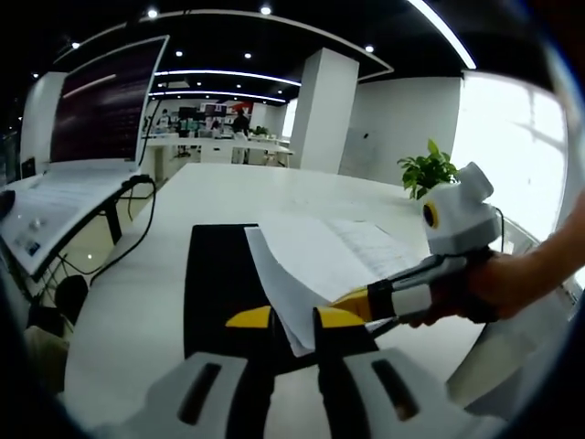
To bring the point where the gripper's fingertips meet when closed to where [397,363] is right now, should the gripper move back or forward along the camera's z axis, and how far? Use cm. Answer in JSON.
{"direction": "back", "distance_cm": 6.9}

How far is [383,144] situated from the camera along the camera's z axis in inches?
115.33

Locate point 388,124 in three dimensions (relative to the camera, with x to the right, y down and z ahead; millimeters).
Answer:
(1657, -1652, 2789)

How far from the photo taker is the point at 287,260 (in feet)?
1.071

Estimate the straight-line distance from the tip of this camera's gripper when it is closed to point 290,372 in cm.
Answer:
10.4

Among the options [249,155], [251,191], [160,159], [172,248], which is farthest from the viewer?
[249,155]

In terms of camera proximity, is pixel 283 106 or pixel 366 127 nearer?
pixel 366 127

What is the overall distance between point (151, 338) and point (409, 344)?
32.3cm

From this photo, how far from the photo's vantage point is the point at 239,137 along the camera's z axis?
3.028 metres

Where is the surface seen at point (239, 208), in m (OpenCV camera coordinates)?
(-0.144, -0.029, 0.494)

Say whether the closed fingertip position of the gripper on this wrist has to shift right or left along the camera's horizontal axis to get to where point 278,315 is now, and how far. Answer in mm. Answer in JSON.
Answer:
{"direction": "left", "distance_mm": 24}

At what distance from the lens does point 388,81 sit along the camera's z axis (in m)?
2.678

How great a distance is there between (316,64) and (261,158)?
2.899 meters

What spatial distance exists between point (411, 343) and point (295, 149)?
3.139 meters

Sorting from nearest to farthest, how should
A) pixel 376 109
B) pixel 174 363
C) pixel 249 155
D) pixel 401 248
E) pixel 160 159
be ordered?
pixel 174 363
pixel 401 248
pixel 160 159
pixel 376 109
pixel 249 155

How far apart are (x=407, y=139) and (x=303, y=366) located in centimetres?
325.3

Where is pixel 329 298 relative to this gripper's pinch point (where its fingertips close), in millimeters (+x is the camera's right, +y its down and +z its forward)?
(46, 54, 139)

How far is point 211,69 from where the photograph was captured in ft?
11.406

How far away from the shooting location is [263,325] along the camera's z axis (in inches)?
3.28

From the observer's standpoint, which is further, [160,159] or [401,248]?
[160,159]

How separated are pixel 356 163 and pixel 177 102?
20.114 ft

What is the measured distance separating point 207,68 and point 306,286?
5523mm

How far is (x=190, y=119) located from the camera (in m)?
4.390

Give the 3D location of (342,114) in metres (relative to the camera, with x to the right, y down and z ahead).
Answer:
(0.786, -1.711, 2.760)

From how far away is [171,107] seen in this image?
4758 millimetres

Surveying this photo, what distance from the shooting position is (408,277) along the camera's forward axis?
0.454ft
